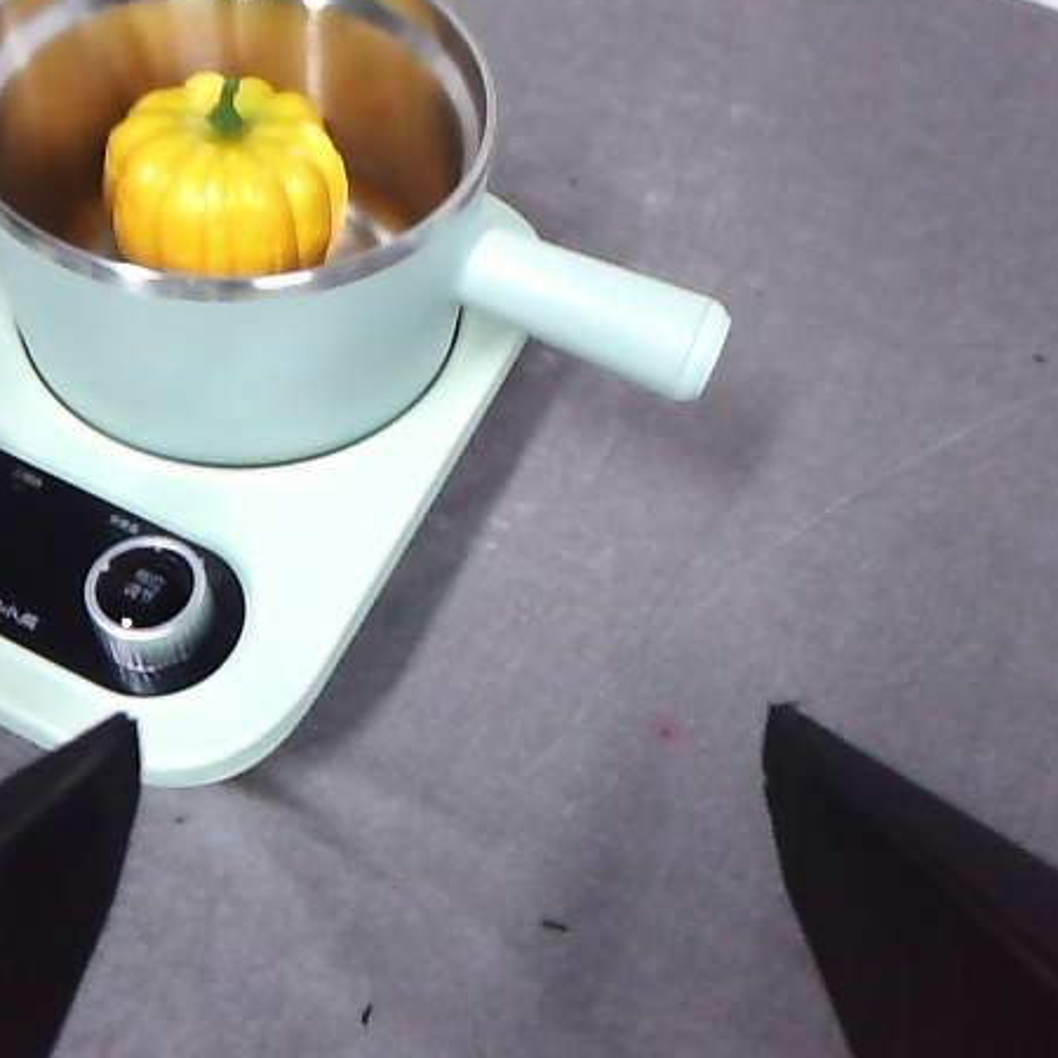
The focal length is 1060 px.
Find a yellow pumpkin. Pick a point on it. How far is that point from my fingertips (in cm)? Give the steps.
Where the fingertips would meet: at (457, 744), depth ≈ 12.3 cm
Yellow pumpkin: at (224, 182), depth ≈ 33.9 cm
Ahead = object depth - fingertip depth = 33.9 - 12.3 = 21.6 cm
Right of the fingertips ≈ -7.3 cm
Down from the fingertips ≈ -12.8 cm
Straight-line distance = √(ahead² + right² + down²) = √(21.6² + (-7.3)² + (-12.8)²) = 26.1 cm
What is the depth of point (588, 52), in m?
0.564
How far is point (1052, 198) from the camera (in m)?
0.537
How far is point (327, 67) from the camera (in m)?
0.359
